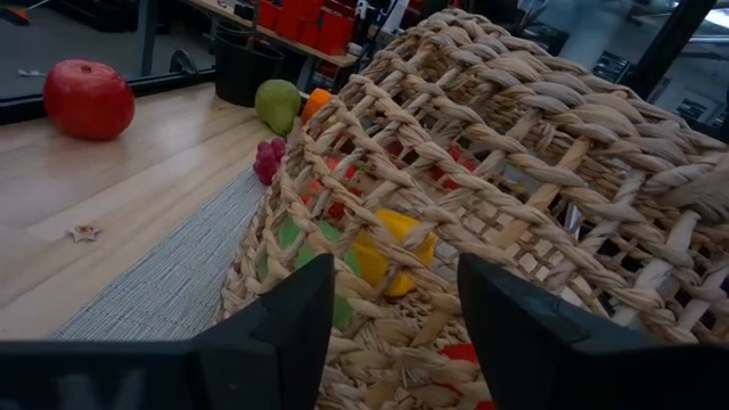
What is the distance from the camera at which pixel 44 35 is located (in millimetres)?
3131

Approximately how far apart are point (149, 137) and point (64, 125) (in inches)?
3.50

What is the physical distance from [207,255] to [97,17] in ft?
14.604

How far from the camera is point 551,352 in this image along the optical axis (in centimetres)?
6.2

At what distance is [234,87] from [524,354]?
71.1 centimetres

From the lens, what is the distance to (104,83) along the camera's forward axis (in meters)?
0.384

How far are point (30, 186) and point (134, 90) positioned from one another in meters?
0.288

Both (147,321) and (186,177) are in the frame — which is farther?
(186,177)

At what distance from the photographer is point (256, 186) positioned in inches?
17.71

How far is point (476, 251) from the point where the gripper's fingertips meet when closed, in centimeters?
2.4

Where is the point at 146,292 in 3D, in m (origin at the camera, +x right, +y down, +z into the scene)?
(-0.159, 0.062, 0.263)

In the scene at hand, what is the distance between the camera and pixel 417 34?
0.618ft

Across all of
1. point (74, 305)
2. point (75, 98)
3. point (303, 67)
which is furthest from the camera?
point (303, 67)

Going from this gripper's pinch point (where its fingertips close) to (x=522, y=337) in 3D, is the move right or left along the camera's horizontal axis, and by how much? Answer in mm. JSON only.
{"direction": "right", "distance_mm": 20}

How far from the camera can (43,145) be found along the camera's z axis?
0.367 meters

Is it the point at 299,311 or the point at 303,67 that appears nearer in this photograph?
the point at 299,311

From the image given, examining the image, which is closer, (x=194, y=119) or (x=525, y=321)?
(x=525, y=321)

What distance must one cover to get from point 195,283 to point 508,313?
0.269 meters

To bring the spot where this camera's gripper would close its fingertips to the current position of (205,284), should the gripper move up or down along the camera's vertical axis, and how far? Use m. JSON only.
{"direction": "down", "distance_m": 0.043}

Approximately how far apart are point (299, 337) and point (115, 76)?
45.4 cm

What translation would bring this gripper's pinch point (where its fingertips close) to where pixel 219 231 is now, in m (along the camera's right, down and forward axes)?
(-0.152, 0.006, 0.241)

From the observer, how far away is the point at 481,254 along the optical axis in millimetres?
112

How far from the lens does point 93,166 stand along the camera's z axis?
1.199 feet

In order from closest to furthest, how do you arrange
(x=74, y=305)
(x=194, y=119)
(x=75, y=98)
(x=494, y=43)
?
1. (x=494, y=43)
2. (x=74, y=305)
3. (x=75, y=98)
4. (x=194, y=119)

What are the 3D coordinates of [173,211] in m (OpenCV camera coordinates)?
(-0.186, 0.005, 0.351)

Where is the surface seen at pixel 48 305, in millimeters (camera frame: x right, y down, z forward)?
(-200, 63, 228)

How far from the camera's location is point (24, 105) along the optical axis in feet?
1.291
